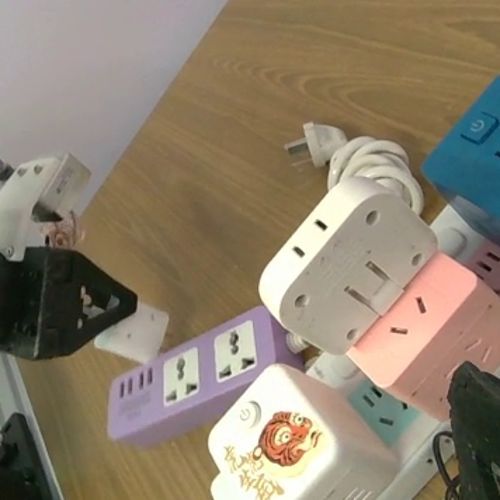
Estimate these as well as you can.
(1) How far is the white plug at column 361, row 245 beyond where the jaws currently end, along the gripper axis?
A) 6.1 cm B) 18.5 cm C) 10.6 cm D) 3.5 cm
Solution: C
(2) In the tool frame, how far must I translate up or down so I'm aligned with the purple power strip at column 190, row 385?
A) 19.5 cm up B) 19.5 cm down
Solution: B
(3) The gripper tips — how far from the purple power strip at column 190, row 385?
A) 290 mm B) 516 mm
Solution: A
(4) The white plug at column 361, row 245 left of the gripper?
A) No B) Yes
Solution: A
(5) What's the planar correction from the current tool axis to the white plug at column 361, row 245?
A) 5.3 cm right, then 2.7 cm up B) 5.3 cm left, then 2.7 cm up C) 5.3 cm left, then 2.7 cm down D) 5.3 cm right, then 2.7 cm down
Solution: D
